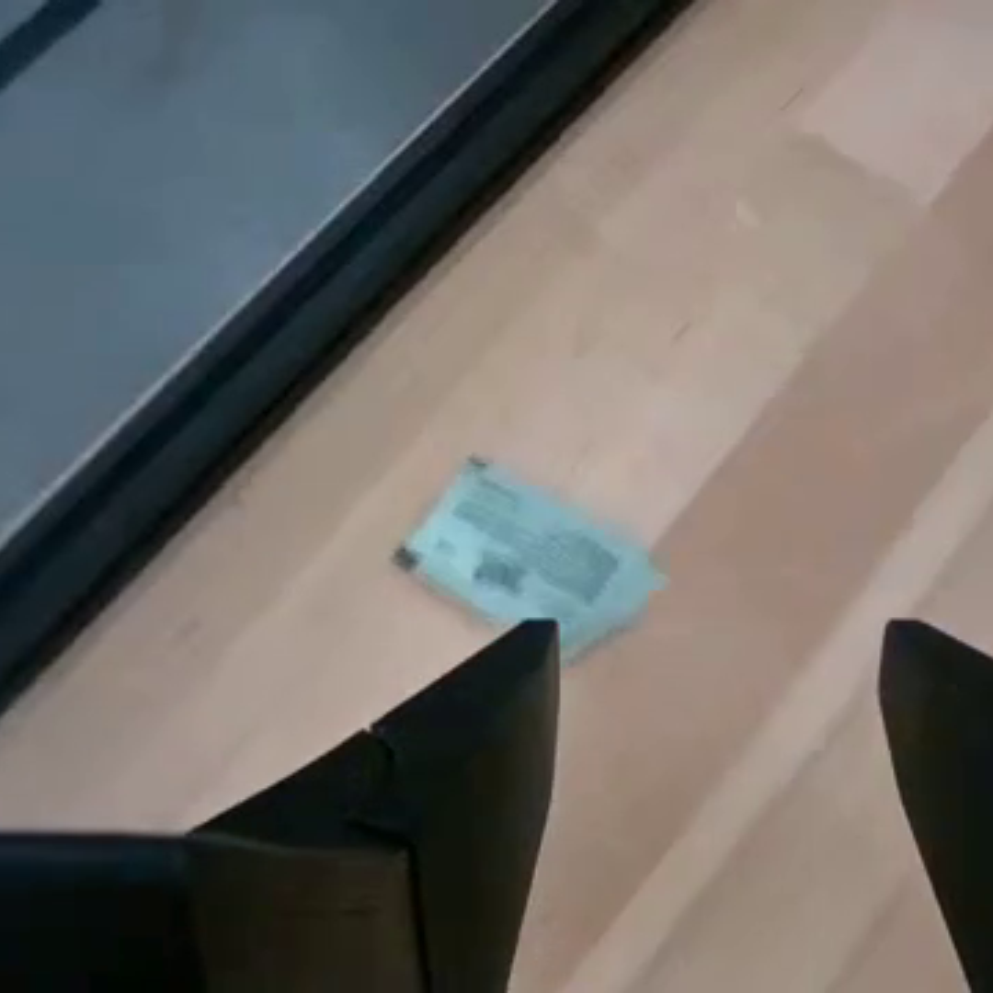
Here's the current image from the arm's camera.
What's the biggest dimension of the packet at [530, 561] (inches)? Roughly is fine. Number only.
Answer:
2
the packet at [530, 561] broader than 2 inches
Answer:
No.
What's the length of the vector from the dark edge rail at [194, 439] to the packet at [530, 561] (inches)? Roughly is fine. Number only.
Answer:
3
